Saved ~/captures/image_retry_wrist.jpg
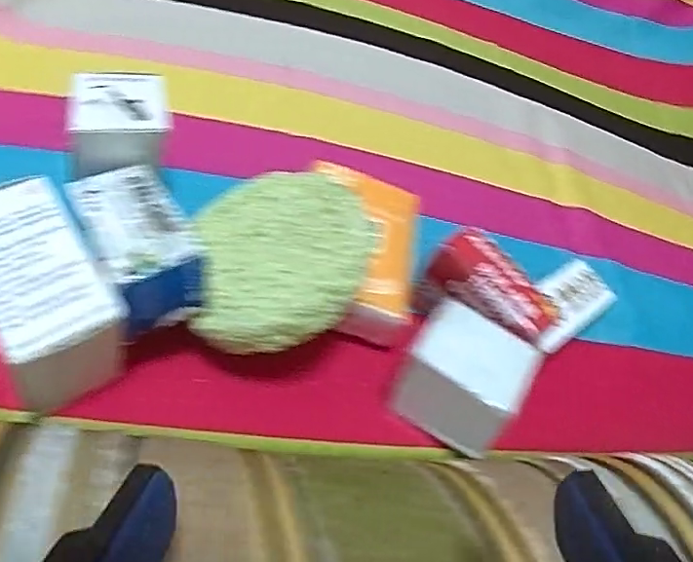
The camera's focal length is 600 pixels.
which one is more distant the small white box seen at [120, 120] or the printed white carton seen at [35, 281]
the small white box
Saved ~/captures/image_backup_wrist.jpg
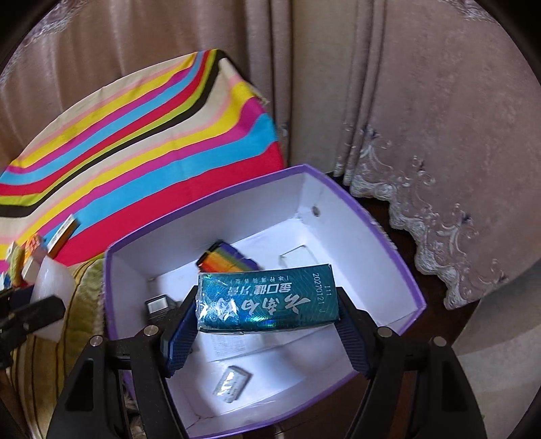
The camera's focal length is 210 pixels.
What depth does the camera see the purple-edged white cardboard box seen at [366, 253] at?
24.1 centimetres
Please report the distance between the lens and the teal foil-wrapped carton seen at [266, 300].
9.2 centimetres
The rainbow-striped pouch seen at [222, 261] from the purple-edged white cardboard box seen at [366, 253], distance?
19.2 centimetres
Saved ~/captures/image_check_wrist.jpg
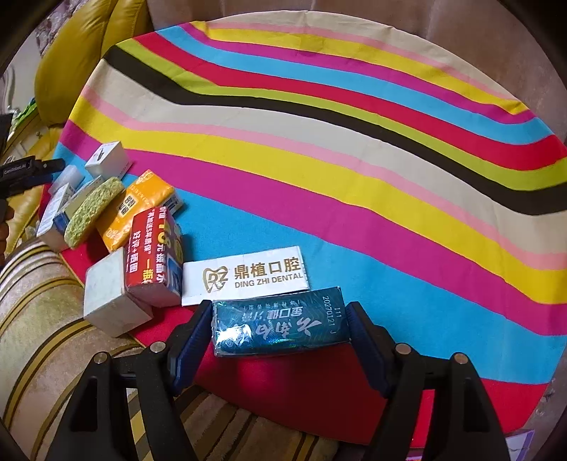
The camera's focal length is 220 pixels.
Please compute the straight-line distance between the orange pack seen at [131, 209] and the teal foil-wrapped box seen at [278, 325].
14.2 centimetres
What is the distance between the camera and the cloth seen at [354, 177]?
19.2 centimetres
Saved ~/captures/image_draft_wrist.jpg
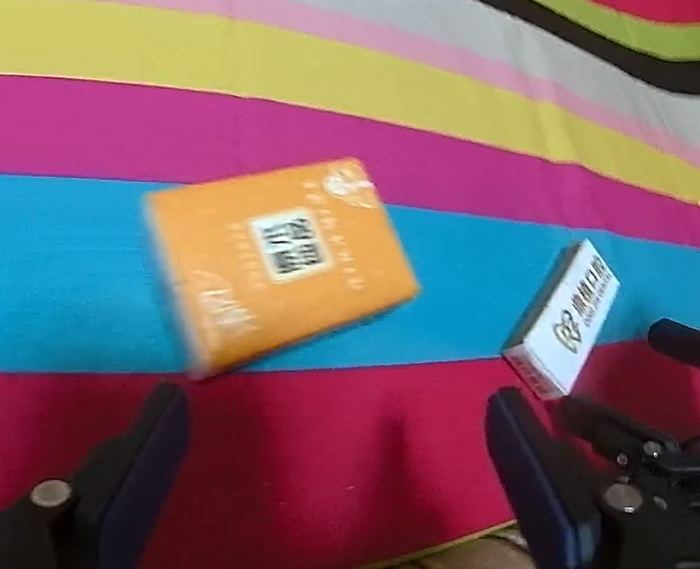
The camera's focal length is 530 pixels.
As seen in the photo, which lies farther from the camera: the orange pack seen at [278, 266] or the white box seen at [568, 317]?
the white box
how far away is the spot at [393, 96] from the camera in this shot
22.8 centimetres
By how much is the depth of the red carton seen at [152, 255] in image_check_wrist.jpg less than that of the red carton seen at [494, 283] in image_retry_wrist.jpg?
12.7 centimetres
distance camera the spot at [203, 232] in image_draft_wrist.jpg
13.6 centimetres
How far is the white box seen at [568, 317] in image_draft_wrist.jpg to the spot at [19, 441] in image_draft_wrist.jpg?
20.4 centimetres
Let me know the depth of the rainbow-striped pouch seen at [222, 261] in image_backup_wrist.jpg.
28.3 centimetres
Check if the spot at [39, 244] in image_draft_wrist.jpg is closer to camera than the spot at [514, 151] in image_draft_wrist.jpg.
yes
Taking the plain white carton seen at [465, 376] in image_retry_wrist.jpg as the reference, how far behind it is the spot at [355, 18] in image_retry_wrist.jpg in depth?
22.5 centimetres
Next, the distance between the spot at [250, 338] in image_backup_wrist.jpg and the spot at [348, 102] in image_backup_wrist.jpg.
92.9 centimetres
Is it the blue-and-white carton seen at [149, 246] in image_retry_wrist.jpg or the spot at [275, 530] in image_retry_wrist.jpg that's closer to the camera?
the spot at [275, 530] in image_retry_wrist.jpg
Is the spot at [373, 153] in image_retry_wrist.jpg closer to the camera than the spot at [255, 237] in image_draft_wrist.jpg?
no
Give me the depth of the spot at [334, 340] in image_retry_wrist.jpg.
24.2 centimetres
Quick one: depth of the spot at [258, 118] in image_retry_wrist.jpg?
31.4 centimetres
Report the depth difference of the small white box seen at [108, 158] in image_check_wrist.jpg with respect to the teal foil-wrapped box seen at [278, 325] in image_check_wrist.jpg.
7.1 centimetres
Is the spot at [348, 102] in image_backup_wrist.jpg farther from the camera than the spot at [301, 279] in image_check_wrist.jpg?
yes
